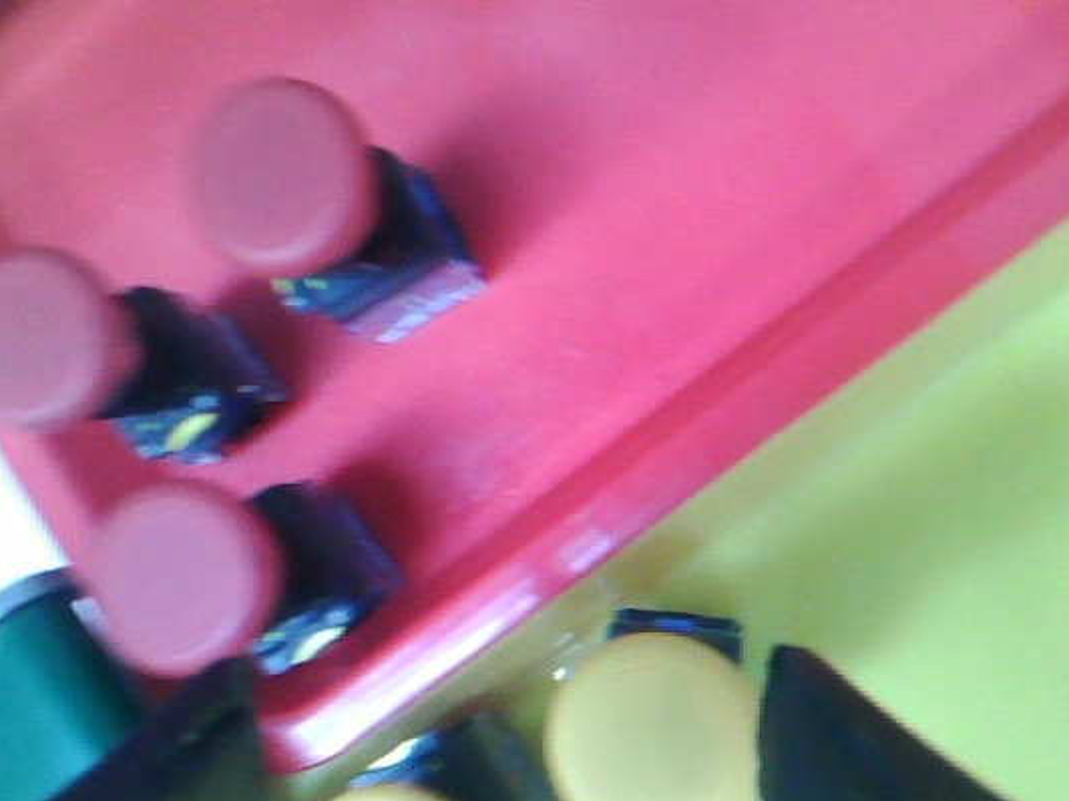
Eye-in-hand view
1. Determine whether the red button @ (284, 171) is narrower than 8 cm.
yes
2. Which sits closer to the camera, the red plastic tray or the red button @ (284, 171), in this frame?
the red button
